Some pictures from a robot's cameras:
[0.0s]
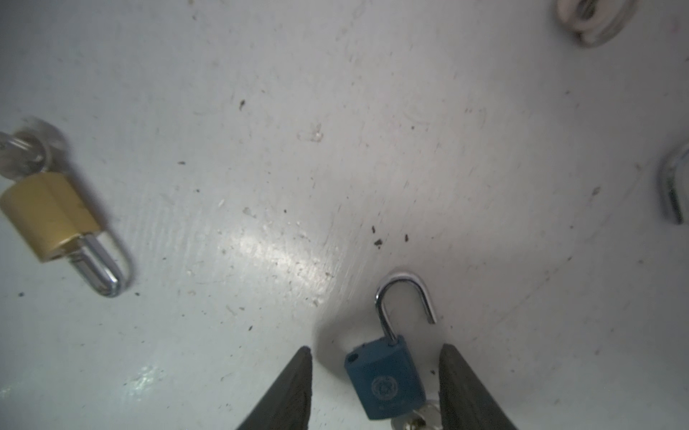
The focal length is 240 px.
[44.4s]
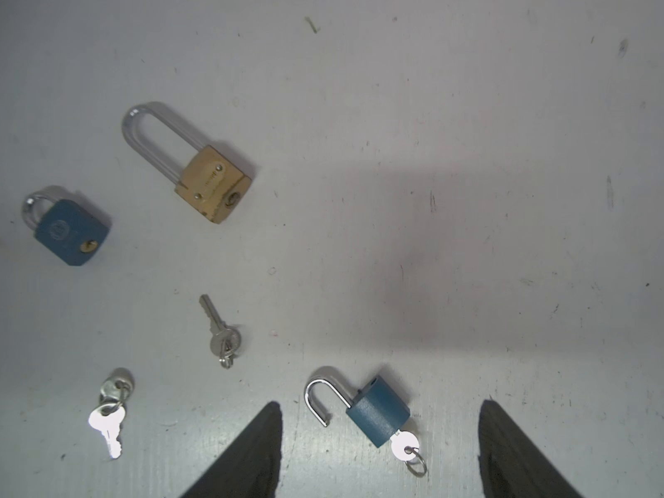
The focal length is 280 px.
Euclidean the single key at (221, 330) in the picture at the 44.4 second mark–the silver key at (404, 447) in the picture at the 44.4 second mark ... 4.6 inches
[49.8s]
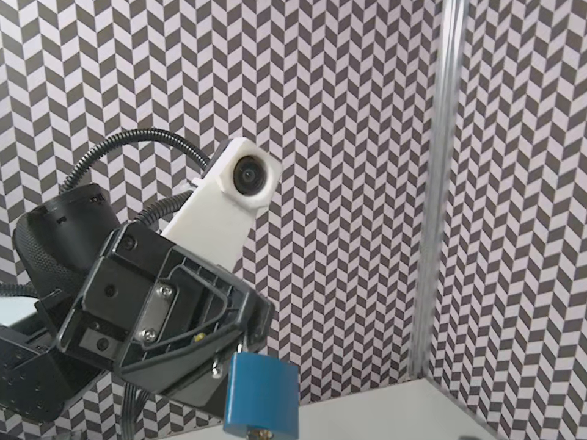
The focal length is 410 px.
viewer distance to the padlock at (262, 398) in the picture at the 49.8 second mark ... 5.0 inches
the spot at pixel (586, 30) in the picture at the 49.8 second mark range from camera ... 24.4 inches
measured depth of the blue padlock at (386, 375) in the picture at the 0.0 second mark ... 3.4 inches
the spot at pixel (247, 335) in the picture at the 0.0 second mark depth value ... 4.1 inches
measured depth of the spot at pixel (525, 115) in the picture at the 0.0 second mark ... 3.0 inches
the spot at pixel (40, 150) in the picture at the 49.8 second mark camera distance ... 23.3 inches
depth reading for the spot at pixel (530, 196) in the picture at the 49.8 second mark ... 27.7 inches
